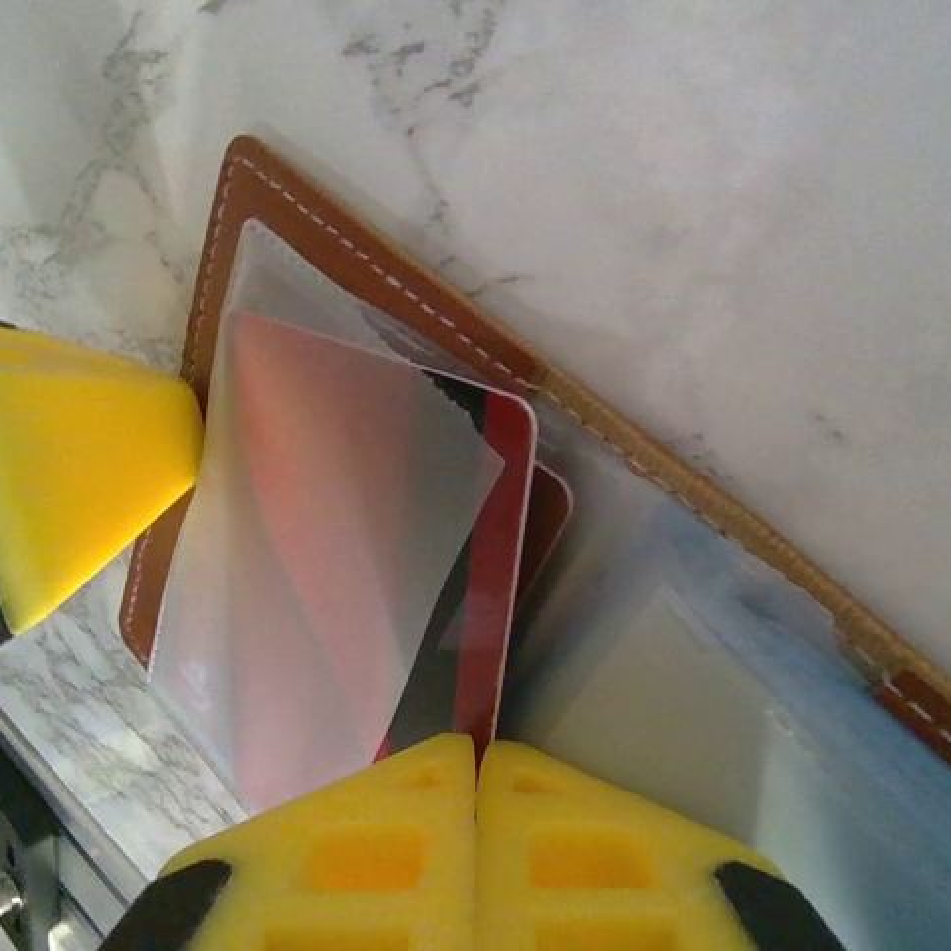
Only counting the approach direction, the card holder at (623, 474) is forward of the fingertip plane by 5mm.
The TCP must translate sideways to align with the card holder at (623, 474), by 15mm right.
On the wrist cam picture, the card holder at (623, 474) is away from where the fingers aim, vertically, by 38mm up.
